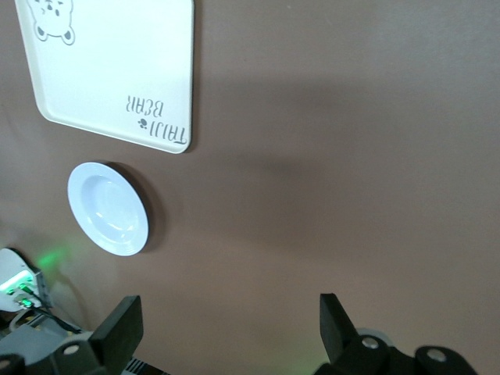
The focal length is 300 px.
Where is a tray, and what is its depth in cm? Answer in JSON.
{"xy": [110, 62], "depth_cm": 53.3}
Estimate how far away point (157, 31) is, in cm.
47.6
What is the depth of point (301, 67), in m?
0.414
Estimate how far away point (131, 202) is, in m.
0.620
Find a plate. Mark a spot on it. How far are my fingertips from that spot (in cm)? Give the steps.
Where the fingertips would meet: pixel (231, 298), depth ≈ 16.4 cm
Plate: pixel (106, 206), depth ≈ 67.1 cm
Ahead = object depth - fingertip depth = 67.1 - 16.4 = 50.7 cm
Right of the fingertips ≈ -31.3 cm
Down from the fingertips ≈ -2.0 cm
Straight-line distance = √(ahead² + right² + down²) = √(50.7² + (-31.3)² + (-2.0)²) = 59.6 cm
